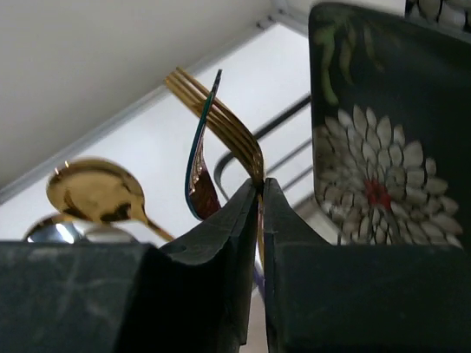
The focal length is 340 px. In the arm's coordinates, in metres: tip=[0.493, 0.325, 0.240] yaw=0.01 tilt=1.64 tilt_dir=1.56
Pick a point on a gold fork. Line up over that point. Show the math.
Gold fork: pixel (223, 122)
Where the gripper would land: (260, 186)
Error right in the image ≈ -0.004 m
Error up in the image ≈ 0.006 m
Image right, in the arm's axes = (cos(yaw), sin(yaw)) = (cos(0.01), sin(0.01)) = (1.000, 0.010)
Image up, in the arm's axes = (-sin(yaw), cos(yaw)) = (-0.010, 1.000)
Move = error right · image right + error up · image up = -0.004 · (1.000, 0.010) + 0.006 · (-0.010, 1.000) = (-0.004, 0.006) m
Goal = tip + move = (0.493, 0.325) + (-0.004, 0.006) = (0.489, 0.331) m
Distance to move = √((-0.004)² + 0.006²) = 0.007 m
Lined up already (within 0.02 m)? 0.007 < 0.02, so yes
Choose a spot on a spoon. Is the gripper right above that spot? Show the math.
Spoon: pixel (91, 190)
Where the gripper would land: (260, 186)
Error right in the image ≈ -0.097 m
Error up in the image ≈ 0.018 m
Image right, in the arm's axes = (cos(yaw), sin(yaw)) = (cos(0.01), sin(0.01)) = (1.000, 0.010)
Image up, in the arm's axes = (-sin(yaw), cos(yaw)) = (-0.010, 1.000)
Move = error right · image right + error up · image up = -0.097 · (1.000, 0.010) + 0.018 · (-0.010, 1.000) = (-0.097, 0.017) m
Goal = tip + move = (0.493, 0.325) + (-0.097, 0.017) = (0.396, 0.342) m
Distance to move = √((-0.097)² + 0.017²) = 0.098 m
Lined up (within 0.02 m)? 0.098 ≥ 0.02, so no
